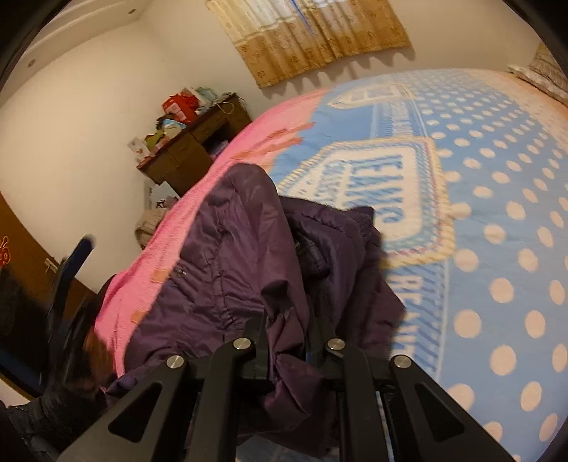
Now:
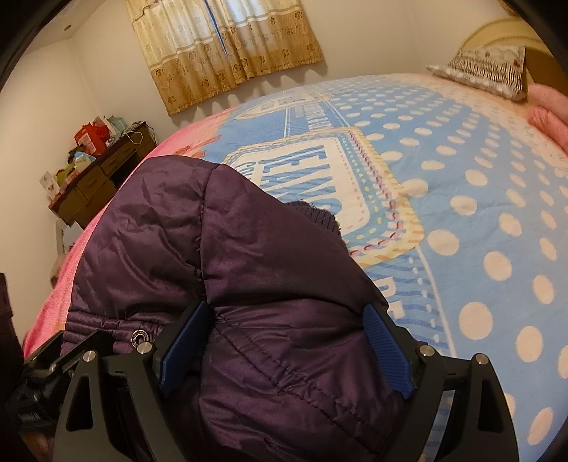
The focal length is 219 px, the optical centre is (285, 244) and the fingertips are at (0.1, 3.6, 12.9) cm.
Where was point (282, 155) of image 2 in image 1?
[367, 158]
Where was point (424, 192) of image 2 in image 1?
[466, 216]
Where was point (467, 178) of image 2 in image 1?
[507, 210]
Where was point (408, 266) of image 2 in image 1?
[434, 271]
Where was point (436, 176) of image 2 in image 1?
[481, 204]
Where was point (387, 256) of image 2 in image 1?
[423, 261]
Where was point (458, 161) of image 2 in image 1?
[506, 191]
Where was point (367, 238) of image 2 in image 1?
[414, 244]
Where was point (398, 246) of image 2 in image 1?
[432, 255]
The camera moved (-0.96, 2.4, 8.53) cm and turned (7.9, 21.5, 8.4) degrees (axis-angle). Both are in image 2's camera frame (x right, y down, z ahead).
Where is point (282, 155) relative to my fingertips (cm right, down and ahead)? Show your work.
In image 1: (367, 158)
Lens distortion: too large to triangulate
Estimated depth ≈ 31.9 cm
Right of the camera ≈ -0.6 cm
Down from the camera ≈ -13.7 cm
Offset = (right, down, depth) - fingertips = (-0.6, -13.7, 31.9) - (0.1, 3.6, 12.9) = (-0.7, -17.3, 19.0) cm
Is that point where the fingertips would close? no
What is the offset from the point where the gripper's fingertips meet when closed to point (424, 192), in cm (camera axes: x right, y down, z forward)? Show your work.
In image 1: (466, 216)
Lens distortion: too large to triangulate
Estimated depth ≈ 18.2 cm
Right of the camera ≈ 13.8 cm
Down from the camera ≈ -5.1 cm
Offset = (right, down, depth) - fingertips = (13.8, -5.1, 18.2) - (0.1, 3.6, 12.9) = (13.7, -8.7, 5.3) cm
Is that point where the fingertips would close? no
